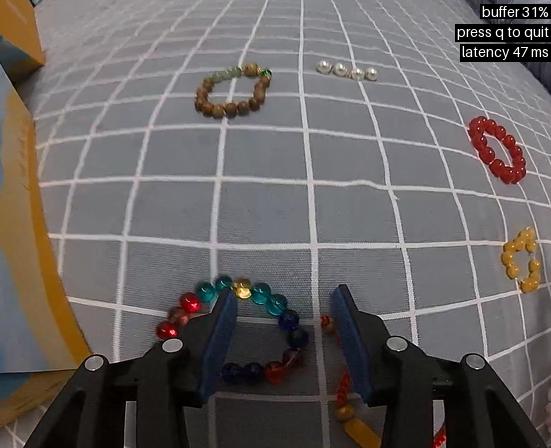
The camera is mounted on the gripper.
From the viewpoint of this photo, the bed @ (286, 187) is 14.6 cm away.
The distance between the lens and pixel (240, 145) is 15.5 cm.
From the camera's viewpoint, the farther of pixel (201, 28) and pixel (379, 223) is pixel (201, 28).
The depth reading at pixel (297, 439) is 9.1 cm.
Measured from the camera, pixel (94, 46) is 23.1 cm away.
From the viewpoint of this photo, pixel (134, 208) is 13.7 cm away.
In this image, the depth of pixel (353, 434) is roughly 8.8 cm.
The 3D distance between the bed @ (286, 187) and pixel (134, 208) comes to 8.6 cm.
